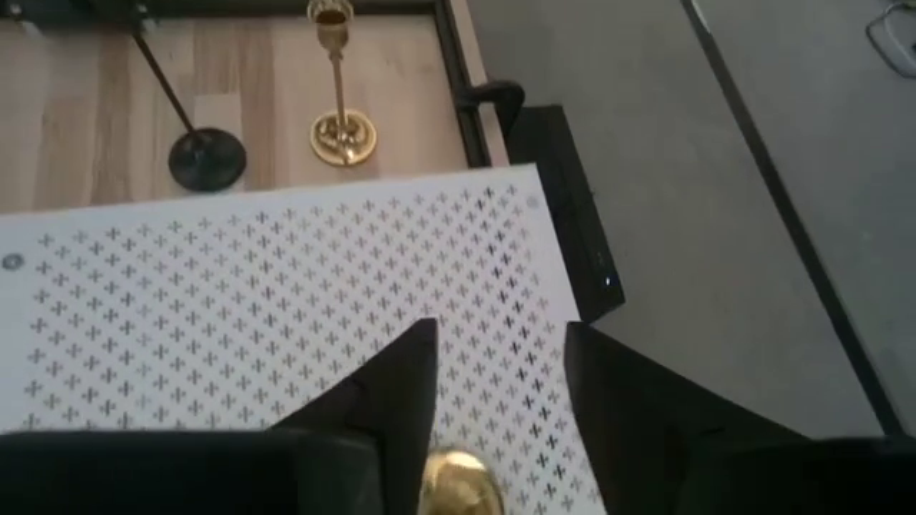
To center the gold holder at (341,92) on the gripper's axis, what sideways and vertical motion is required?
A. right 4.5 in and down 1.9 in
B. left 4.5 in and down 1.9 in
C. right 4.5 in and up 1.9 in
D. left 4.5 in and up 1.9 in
D.
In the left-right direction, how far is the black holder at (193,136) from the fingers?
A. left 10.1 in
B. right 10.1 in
A.
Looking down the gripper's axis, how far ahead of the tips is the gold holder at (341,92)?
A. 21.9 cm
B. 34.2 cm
B.
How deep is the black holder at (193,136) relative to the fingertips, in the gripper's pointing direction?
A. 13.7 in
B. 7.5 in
A.
